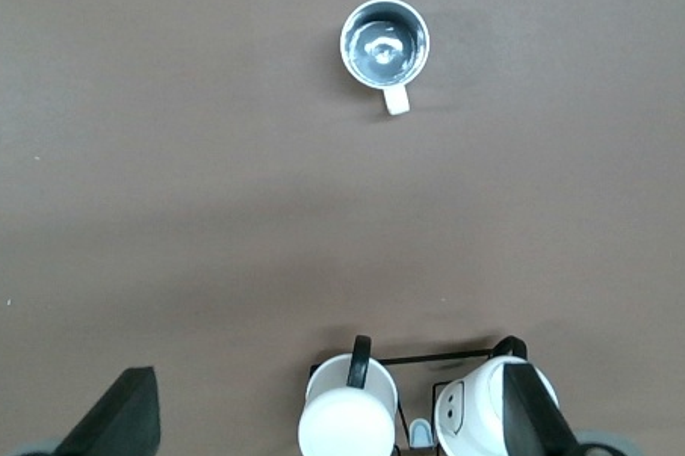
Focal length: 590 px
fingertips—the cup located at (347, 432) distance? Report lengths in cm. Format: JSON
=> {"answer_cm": 39.6}
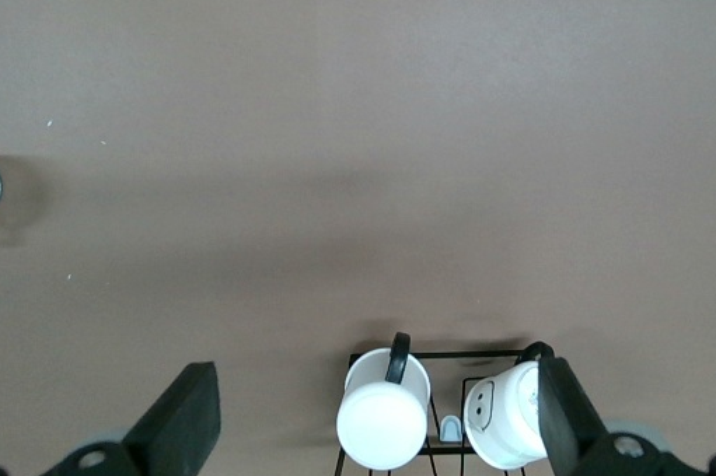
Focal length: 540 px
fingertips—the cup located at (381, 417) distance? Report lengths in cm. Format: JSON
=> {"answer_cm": 38.9}
